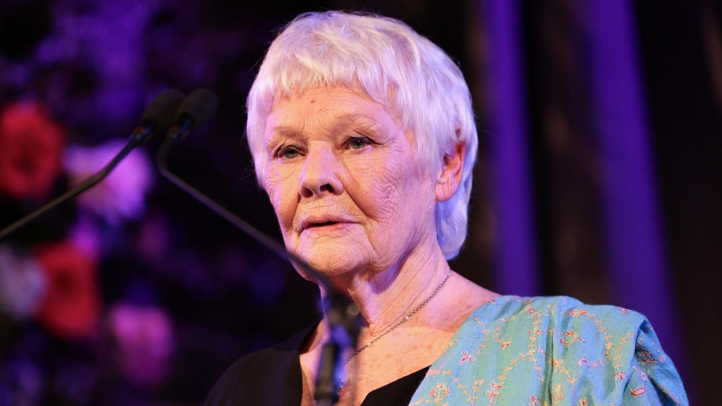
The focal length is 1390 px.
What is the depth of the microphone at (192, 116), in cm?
307.2
